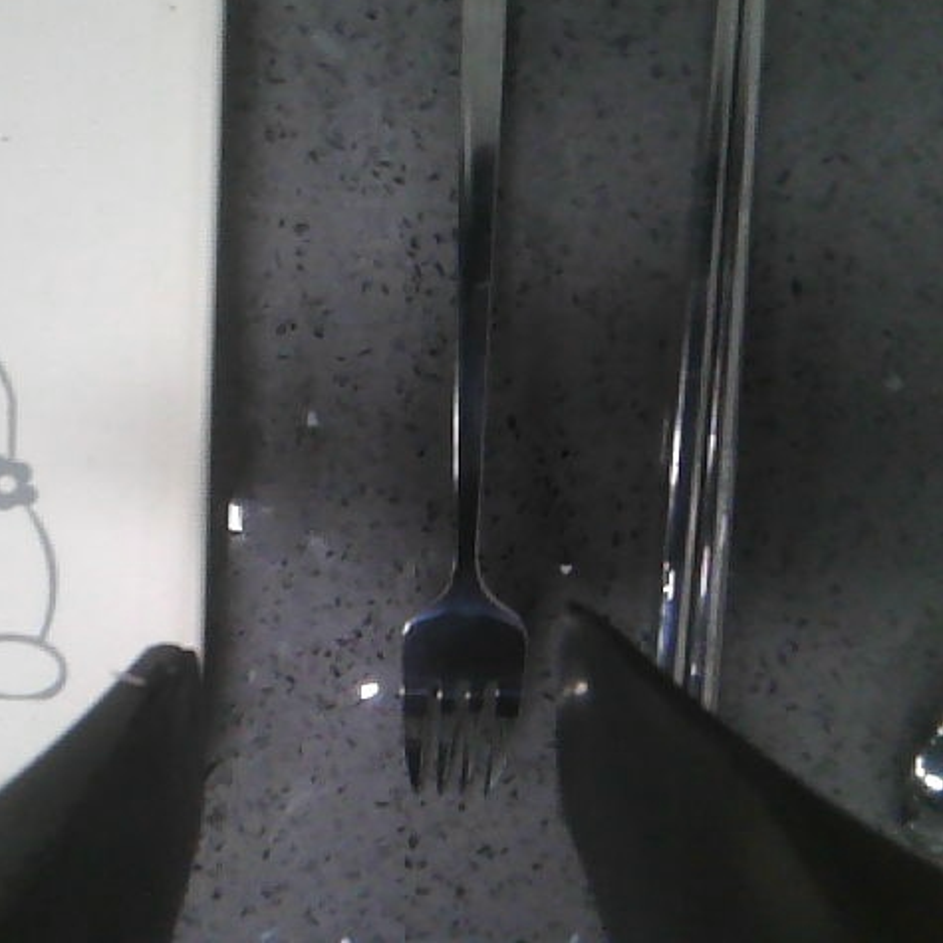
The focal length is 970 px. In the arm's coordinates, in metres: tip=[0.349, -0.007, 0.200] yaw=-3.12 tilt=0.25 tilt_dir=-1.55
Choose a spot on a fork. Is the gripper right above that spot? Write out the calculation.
Fork: pixel (463, 644)
Where the gripper would land: (387, 561)
Gap right in the picture ≈ 0.015 m
Gap up in the picture ≈ -0.015 m
Picture right, in the arm's axes = (cos(yaw), sin(yaw)) = (cos(-3.12), sin(-3.12)) = (-1.000, -0.022)
Picture up, in the arm's axes = (-sin(yaw), cos(yaw)) = (0.022, -1.000)
Move = gap right × picture right + gap up × picture up = 0.015 × (-1.000, -0.022) + (-0.015) × (0.022, -1.000) = (-0.015, 0.015) m
Target = tip + move = (0.349, -0.007) + (-0.015, 0.015) = (0.334, 0.008) m
Distance to move = √((-0.015)² + 0.015²) = 0.021 m
Lined up (within 0.02 m)? 0.021 ≥ 0.02, so no
